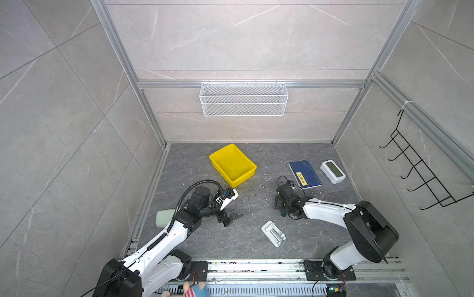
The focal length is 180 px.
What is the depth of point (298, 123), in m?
1.16
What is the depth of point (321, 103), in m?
1.05
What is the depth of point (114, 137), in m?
0.80
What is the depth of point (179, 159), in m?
1.15
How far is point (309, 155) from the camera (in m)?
1.17
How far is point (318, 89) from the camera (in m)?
0.98
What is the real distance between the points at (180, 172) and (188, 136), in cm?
27.7
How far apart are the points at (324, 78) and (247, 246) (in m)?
0.92
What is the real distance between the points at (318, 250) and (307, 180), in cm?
36.8
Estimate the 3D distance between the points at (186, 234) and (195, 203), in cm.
10.1
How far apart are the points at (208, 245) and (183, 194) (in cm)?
37.0
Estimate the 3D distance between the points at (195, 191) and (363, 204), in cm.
51.4
